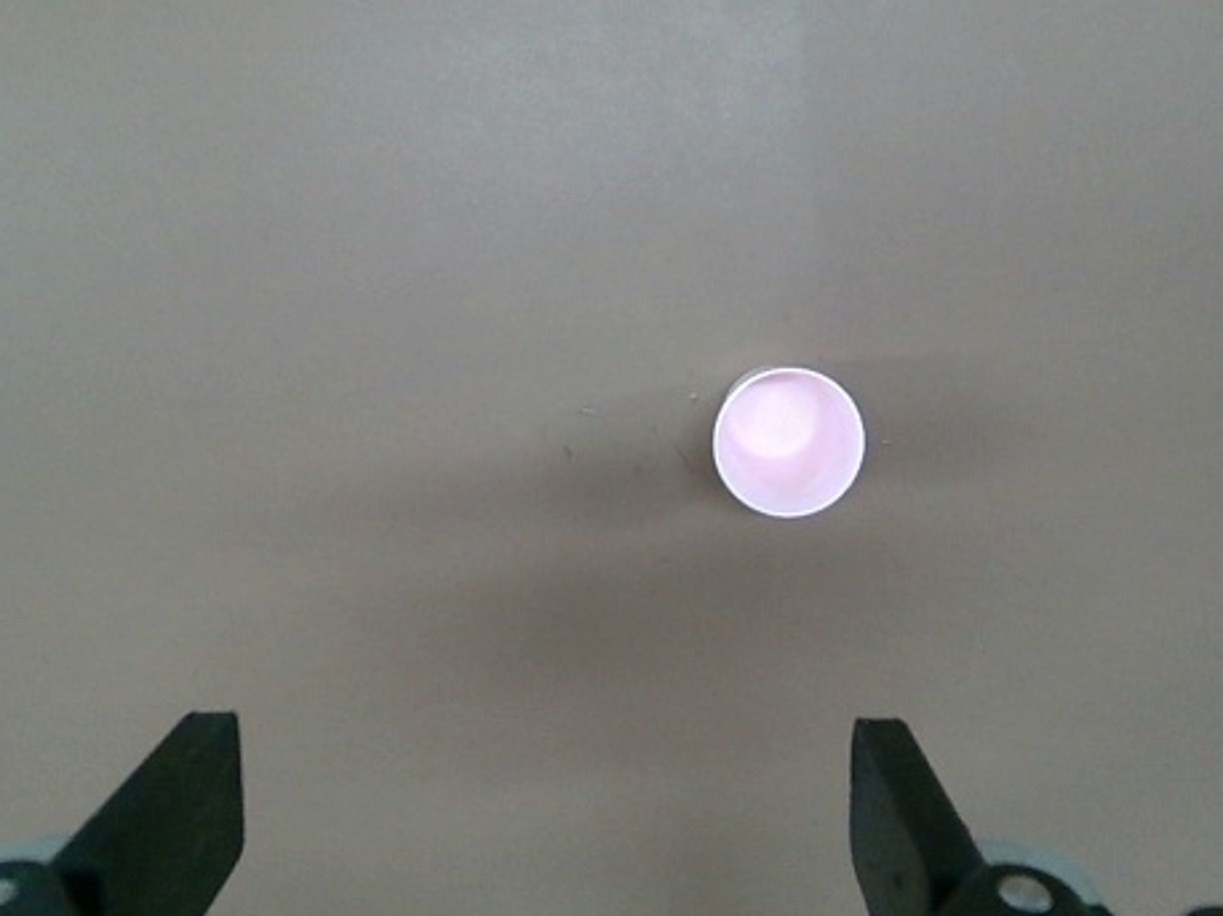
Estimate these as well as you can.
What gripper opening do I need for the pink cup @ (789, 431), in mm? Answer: 82 mm
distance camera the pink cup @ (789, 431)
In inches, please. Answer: 23.3 in
